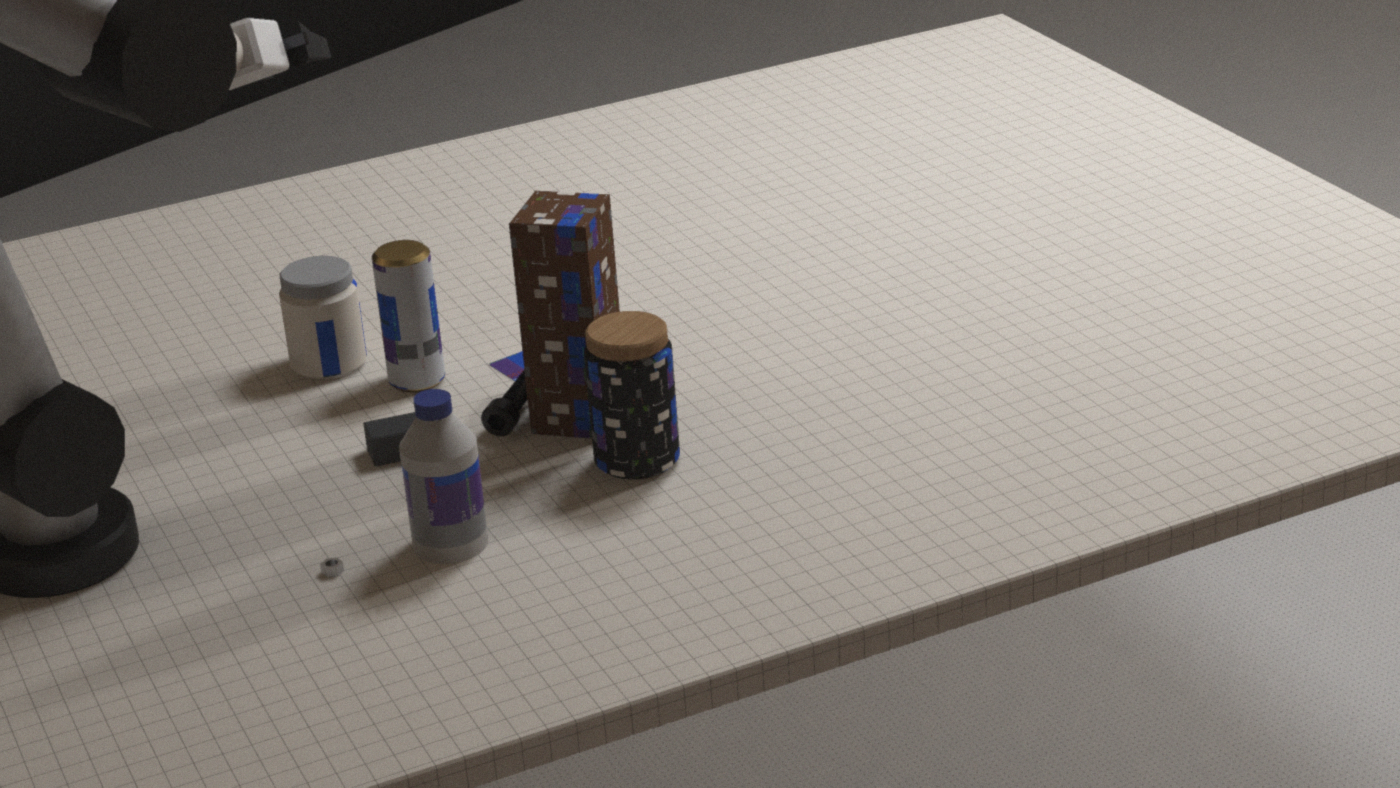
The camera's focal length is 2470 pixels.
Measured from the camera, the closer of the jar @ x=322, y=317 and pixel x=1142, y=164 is the jar @ x=322, y=317.
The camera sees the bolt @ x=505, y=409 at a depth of two hundred seventeen centimetres.
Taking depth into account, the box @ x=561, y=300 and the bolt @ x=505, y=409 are twelve centimetres apart.
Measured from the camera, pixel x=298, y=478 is two hundred fourteen centimetres away.
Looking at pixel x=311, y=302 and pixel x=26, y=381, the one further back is pixel x=311, y=302.
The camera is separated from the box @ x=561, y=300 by two hundred eleven centimetres.
